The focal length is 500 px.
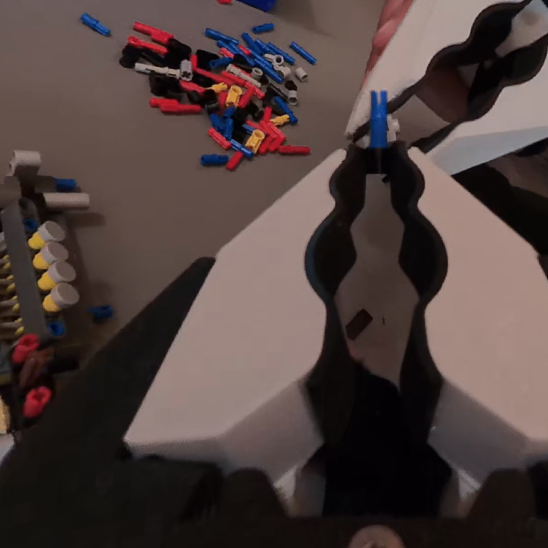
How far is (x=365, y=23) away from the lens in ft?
1.611

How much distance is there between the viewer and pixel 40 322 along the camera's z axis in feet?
0.570

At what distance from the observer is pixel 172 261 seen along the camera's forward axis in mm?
242

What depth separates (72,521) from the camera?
0.066 metres

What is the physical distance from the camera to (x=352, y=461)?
221mm

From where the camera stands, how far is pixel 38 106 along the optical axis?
262mm

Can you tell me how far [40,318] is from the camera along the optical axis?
6.86 inches
